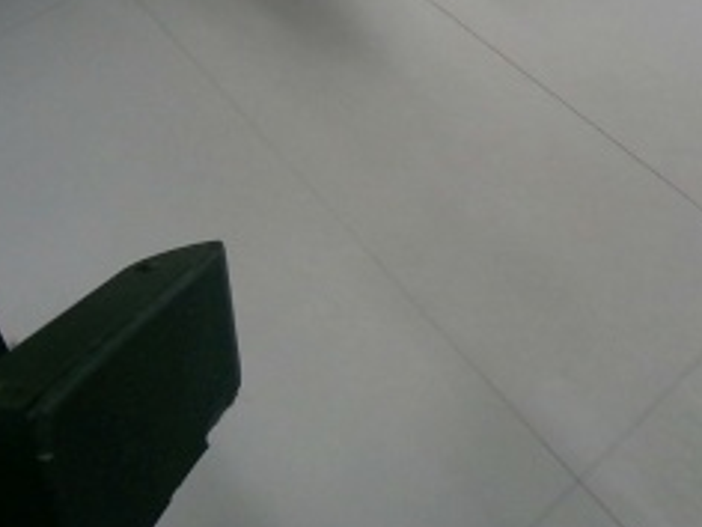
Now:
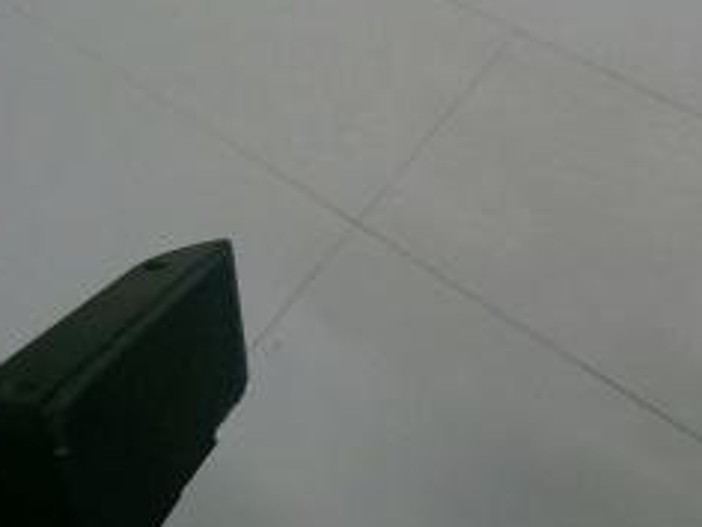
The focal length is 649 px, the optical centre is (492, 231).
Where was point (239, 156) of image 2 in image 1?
[455, 354]
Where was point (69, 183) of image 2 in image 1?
[276, 341]
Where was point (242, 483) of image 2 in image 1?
out of view
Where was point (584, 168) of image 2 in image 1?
out of view
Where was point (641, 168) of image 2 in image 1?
out of view
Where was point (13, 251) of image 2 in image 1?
hidden
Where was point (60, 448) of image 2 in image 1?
on the gripper
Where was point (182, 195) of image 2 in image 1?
[390, 387]
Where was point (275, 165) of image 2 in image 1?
[492, 376]
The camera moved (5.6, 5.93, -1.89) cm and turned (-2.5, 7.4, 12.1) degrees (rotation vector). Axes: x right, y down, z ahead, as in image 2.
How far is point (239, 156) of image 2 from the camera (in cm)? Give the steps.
In image 1: (455, 354)
Lens distortion: small
Corrected for the turn = (455, 354) rotated by (2.5, -7.4, -12.1) degrees = (395, 340)
Disparity in y = 340 − 156 = 184 px
Pixels from centre = 340 − 231 = 109 px
Depth = (focal length × move down − pixels from centre × move ahead) ÷ disparity = (649 × 5.93 − 109 × (-1.89)) ÷ 184 = (3848.57 − (-206.01)) ÷ 184 = 4054.58 ÷ 184 = 22.0 cm
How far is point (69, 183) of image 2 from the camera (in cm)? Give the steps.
In image 1: (276, 341)
Lens distortion: small
Corrected for the turn = (276, 341) rotated by (2.5, -7.4, -12.1) degrees = (208, 371)
Disparity in y = 371 − 183 = 188 px
Pixels from centre = 371 − 231 = 140 px
Depth = (focal length × move down − pixels from centre × move ahead) ÷ disparity = (649 × 5.93 − 140 × (-1.89)) ÷ 188 = (3848.57 − (-264.6)) ÷ 188 = 4113.17 ÷ 188 = 21.9 cm
